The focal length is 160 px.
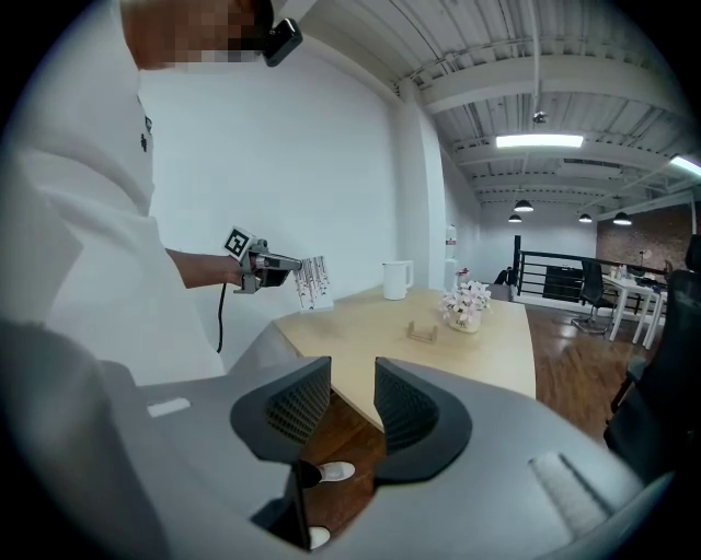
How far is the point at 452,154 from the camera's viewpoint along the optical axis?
8.305ft

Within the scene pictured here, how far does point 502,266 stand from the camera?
12.132 ft

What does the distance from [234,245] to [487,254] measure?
5495 mm

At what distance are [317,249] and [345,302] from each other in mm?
346

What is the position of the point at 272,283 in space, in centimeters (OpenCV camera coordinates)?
(-20.6, 1.6, 40.1)

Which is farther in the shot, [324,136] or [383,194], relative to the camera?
[383,194]

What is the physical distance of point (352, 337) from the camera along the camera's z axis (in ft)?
1.97

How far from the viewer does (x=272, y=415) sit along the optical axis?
0.06 metres

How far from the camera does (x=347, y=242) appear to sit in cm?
106.4

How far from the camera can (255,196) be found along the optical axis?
670 millimetres

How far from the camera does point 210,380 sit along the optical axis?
6.0 centimetres

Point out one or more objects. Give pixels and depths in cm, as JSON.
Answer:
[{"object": "holder", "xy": [422, 330], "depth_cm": 60.7}]

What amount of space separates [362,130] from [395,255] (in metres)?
1.05

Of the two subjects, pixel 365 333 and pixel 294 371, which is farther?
pixel 365 333

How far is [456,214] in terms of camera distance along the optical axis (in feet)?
8.68

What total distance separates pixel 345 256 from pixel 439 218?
1.08 metres

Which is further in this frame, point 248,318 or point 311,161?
point 311,161

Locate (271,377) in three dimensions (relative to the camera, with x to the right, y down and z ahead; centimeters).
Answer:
(-4.2, 5.2, 7.4)
